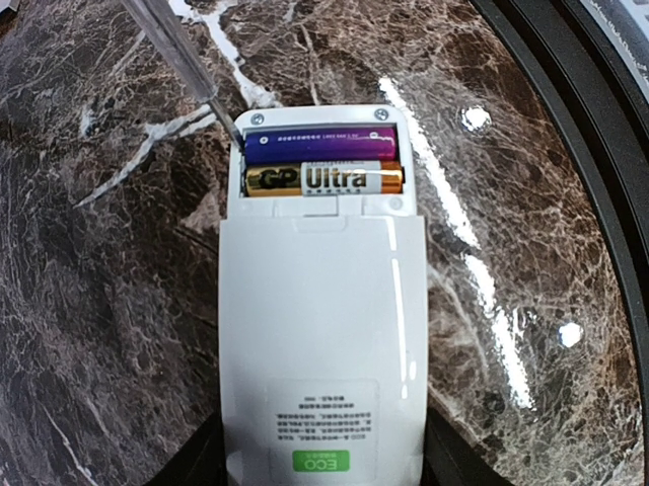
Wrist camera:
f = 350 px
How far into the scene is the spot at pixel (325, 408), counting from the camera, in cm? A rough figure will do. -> 8
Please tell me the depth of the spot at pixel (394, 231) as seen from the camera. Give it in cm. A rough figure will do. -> 9
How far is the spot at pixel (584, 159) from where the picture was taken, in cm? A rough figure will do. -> 10
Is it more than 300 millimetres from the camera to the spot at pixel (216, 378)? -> No
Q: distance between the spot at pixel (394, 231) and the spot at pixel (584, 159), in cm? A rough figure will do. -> 8
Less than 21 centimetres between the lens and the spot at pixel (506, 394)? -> Yes
